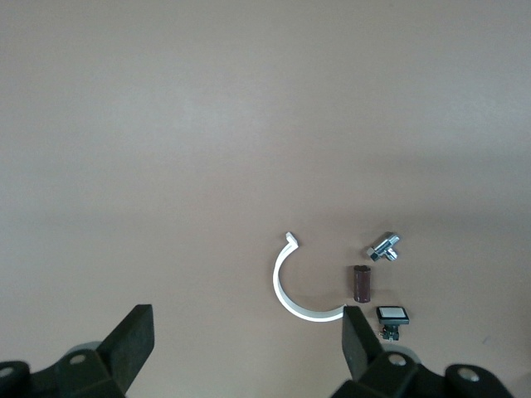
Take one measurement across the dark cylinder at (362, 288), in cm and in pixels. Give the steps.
Real span ≈ 6.5 cm
Edge pixels: (362, 265), (362, 302)
Span in pixels = 302 − 265 = 37 px
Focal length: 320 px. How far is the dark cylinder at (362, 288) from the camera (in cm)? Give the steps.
Depth = focal length × real span / span in pixels = 320 × 6.5 / 37 = 56.2 cm
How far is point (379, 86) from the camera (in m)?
0.520
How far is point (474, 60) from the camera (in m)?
0.497
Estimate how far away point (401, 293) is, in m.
0.586
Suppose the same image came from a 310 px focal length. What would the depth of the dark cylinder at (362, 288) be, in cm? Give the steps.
Depth = focal length × real span / span in pixels = 310 × 6.5 / 37 = 54.5 cm
